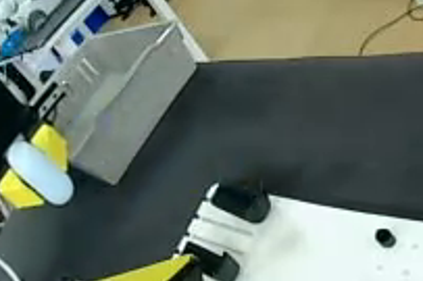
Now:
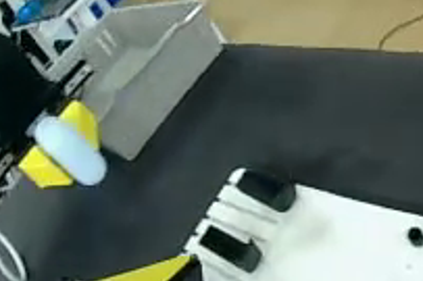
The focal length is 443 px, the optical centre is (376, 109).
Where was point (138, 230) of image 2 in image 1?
[127, 248]
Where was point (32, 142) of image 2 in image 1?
[6, 165]
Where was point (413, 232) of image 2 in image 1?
[382, 233]
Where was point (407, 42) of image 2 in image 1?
[387, 45]
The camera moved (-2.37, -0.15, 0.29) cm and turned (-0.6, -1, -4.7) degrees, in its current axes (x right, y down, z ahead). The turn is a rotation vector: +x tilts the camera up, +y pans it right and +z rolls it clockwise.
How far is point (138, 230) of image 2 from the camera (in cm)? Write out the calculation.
Same point in image 1: (127, 248)
Lens distortion: too large to triangulate
Depth by eye ~ 40.8 cm
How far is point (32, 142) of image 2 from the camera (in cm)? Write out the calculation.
Same point in image 1: (6, 165)
Lens distortion: too large to triangulate
Depth by eye ~ 27.1 cm
